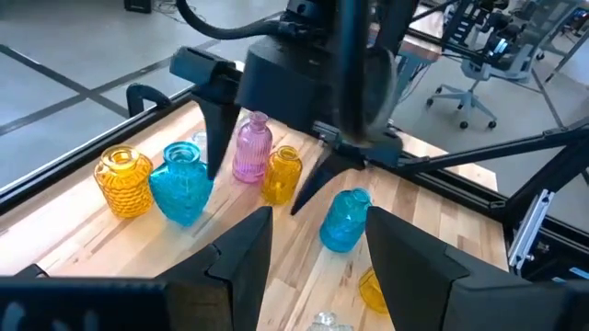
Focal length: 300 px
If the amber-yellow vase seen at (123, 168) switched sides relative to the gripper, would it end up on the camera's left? No
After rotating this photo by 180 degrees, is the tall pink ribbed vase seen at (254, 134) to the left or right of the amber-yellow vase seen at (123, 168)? Left
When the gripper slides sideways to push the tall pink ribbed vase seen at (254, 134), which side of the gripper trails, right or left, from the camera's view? Right
